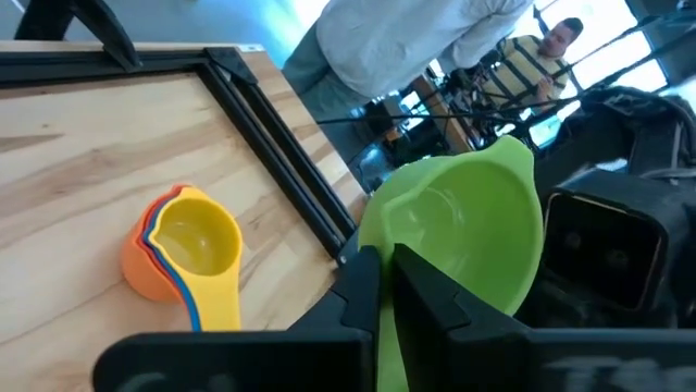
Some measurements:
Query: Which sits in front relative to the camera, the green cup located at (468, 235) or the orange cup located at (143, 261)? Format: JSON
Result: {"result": "green cup"}
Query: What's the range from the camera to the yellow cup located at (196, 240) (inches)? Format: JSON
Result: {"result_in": 11.7}
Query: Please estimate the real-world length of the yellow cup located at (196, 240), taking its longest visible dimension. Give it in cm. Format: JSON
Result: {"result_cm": 9.7}
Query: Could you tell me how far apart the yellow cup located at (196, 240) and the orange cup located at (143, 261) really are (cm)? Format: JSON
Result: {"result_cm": 5.6}
